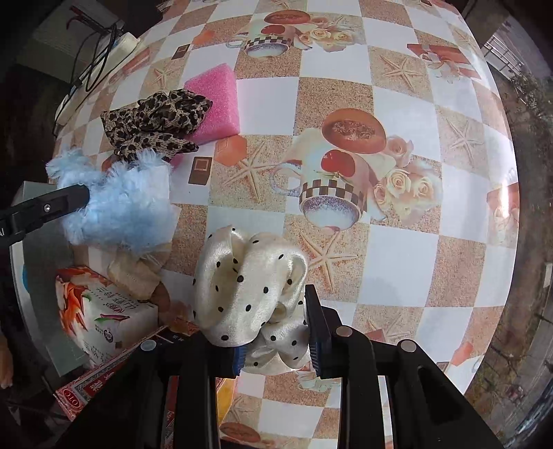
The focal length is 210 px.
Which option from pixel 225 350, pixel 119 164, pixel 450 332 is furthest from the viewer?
pixel 450 332

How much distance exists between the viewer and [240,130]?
162 millimetres

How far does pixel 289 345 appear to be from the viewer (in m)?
0.086

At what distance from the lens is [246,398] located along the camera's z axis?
0.179 meters

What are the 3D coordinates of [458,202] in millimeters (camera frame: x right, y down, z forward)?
(157, -29, 135)

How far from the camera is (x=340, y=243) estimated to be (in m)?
0.156

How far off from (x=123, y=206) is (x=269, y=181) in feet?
0.357

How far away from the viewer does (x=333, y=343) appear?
0.243 feet

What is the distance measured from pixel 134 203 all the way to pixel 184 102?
0.084m

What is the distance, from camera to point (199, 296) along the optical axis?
0.234ft

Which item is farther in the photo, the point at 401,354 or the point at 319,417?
the point at 319,417

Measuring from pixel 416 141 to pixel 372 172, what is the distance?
0.054 meters

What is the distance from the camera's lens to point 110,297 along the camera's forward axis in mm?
161

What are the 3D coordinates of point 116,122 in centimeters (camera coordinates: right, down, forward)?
(-15.1, -10.6, 13.5)

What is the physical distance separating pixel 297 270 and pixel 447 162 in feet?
0.549

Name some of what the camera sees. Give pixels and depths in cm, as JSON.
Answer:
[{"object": "tissue pack", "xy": [103, 311], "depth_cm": 13.5}]

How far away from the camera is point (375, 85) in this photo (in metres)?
0.140
